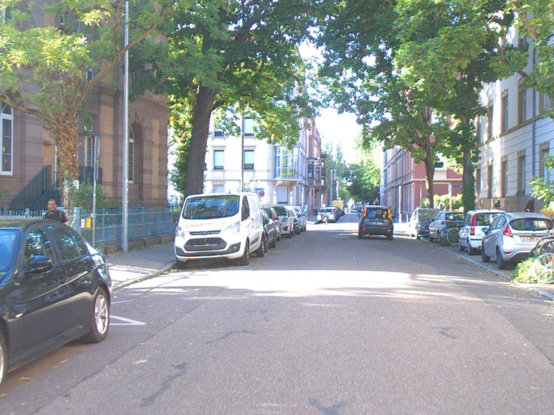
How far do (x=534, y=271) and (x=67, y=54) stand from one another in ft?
42.3

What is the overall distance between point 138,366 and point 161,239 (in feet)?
69.4

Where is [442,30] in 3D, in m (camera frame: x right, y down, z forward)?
(3.86, -3.94, 17.04)

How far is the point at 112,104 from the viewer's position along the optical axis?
36.9 m

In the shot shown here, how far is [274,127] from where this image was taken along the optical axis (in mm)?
51927

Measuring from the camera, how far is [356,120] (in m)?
47.5

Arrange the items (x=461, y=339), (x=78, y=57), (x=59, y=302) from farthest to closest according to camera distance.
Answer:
(x=78, y=57)
(x=461, y=339)
(x=59, y=302)

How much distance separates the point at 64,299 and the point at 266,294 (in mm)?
5757

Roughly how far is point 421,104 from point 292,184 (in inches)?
1389

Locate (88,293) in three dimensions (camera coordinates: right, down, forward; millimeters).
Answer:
(-2001, 874, 7993)

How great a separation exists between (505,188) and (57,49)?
24469 millimetres

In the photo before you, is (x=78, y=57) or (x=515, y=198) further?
(x=515, y=198)

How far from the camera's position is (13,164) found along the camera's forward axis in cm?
2970

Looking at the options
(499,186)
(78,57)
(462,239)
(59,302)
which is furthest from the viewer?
(499,186)

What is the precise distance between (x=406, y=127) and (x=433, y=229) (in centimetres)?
1081

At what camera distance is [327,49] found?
28843mm

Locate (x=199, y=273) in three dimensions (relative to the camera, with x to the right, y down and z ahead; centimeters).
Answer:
(-183, 150, 1768)

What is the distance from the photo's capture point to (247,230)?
20145 mm

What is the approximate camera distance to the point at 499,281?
1621cm

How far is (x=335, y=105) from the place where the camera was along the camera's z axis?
49.8 meters

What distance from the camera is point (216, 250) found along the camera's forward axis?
1970 cm

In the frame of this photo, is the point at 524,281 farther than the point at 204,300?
Yes

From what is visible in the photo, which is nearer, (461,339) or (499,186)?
(461,339)
